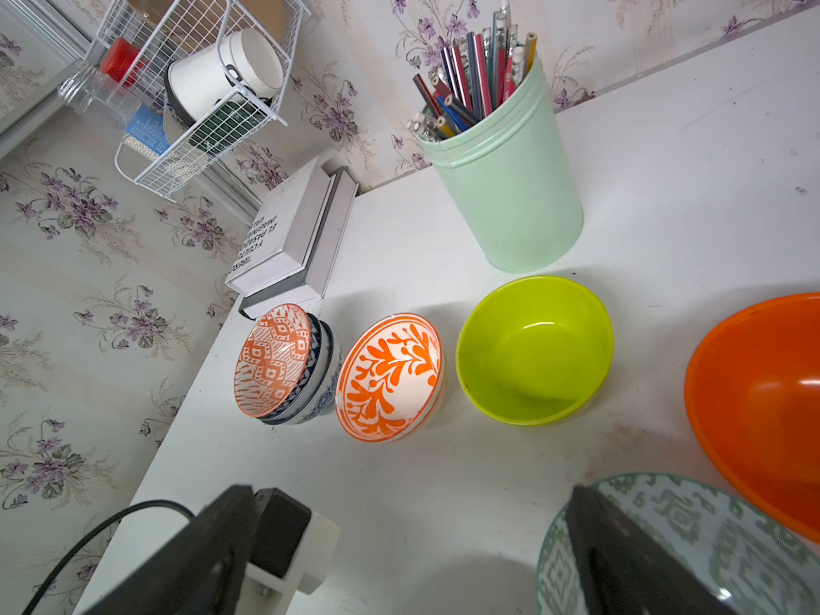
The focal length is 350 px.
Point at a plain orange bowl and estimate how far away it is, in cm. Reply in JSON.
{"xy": [791, 370], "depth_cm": 18.7}
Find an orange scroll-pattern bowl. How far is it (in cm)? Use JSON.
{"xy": [389, 381], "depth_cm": 35.2}
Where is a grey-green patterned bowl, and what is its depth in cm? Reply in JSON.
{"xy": [743, 555], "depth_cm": 15.9}
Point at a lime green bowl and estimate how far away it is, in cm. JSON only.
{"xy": [537, 336], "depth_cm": 29.3}
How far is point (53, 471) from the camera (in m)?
0.520
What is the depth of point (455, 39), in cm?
46.8
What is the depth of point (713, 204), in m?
0.283
